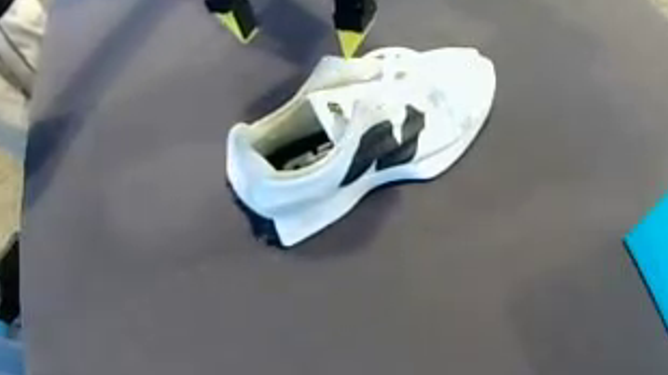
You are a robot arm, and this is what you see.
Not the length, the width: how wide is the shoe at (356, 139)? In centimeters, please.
13.2cm
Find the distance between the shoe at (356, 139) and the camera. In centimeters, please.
Estimated at 36.7cm.
